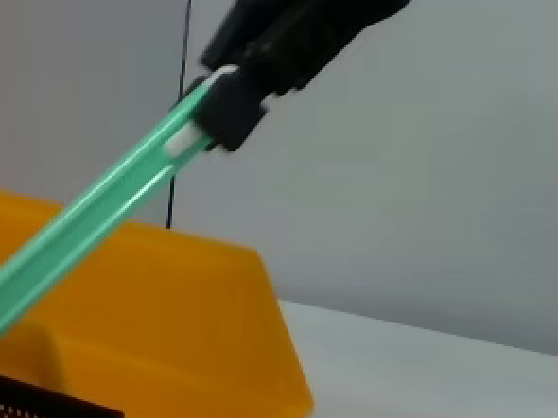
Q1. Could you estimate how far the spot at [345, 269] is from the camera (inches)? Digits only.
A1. 34.0

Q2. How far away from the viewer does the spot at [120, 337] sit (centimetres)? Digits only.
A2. 52.7

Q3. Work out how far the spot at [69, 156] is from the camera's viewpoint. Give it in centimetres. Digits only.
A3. 73.4

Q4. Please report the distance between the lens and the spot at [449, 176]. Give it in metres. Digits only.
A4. 0.828

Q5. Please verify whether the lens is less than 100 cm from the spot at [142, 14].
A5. yes

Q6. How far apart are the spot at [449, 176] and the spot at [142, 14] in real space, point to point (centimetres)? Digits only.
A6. 24.7

